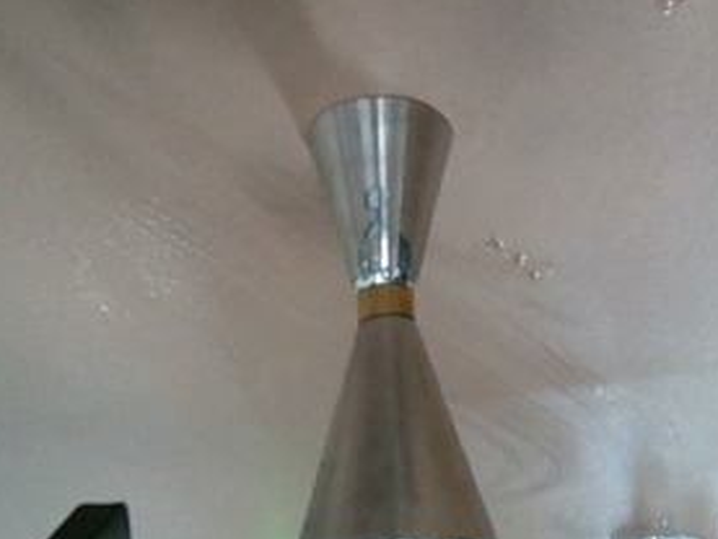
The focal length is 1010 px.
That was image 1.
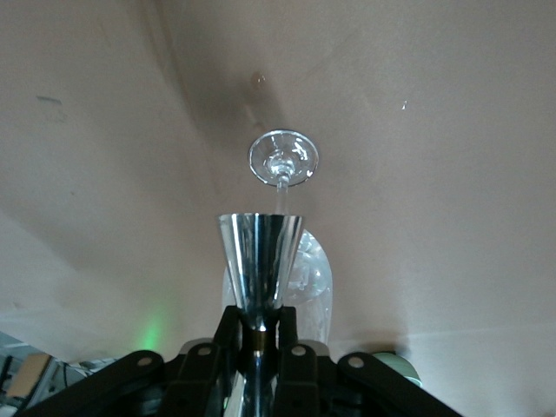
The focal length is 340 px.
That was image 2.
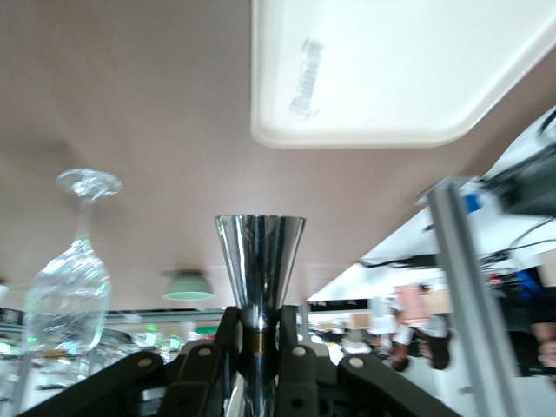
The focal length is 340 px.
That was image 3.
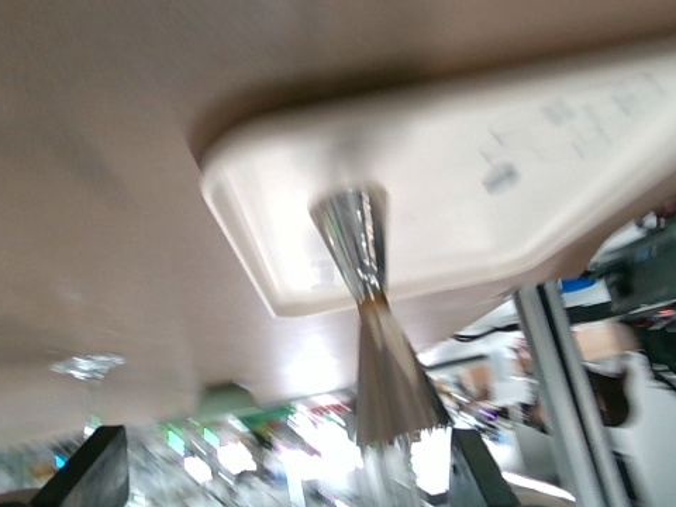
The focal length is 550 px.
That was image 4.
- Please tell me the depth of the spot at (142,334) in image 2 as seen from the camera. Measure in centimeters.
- 66.2 cm
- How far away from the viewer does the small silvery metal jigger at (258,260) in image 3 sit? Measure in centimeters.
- 14.1 cm
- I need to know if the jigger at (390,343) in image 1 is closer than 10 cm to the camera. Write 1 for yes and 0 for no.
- 0
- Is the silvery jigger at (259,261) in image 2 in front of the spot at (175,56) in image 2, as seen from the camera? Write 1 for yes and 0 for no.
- 1
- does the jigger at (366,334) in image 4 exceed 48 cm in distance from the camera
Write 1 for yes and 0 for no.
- 0
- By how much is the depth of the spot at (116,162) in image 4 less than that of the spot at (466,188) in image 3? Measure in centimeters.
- 29.9 cm
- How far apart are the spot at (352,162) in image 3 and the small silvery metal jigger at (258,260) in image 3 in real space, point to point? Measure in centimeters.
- 30.1 cm
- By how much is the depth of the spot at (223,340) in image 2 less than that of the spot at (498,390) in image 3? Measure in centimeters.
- 23.8 cm
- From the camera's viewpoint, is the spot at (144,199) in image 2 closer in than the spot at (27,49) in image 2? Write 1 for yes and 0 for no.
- 0
